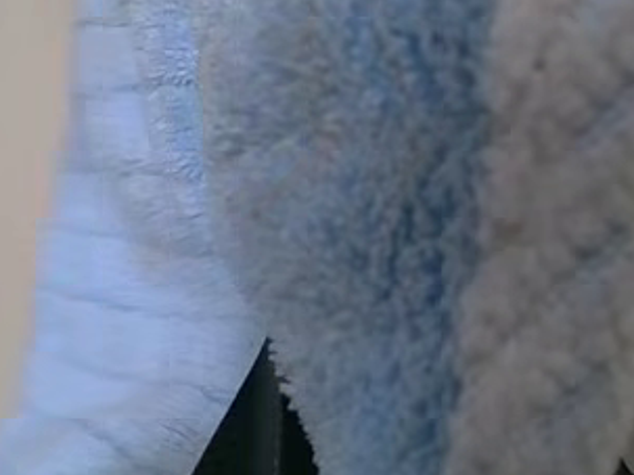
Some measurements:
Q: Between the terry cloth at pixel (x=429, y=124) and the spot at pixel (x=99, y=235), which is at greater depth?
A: spot at pixel (x=99, y=235)
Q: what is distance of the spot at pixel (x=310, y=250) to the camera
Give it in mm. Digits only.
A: 57
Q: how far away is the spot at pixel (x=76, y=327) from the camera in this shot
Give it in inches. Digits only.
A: 5.0
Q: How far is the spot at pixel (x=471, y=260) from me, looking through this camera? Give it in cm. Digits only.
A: 5.4
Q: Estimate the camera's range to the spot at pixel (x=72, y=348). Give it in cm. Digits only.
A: 12.5
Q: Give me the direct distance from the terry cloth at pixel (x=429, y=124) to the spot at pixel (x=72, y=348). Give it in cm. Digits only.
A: 8.7
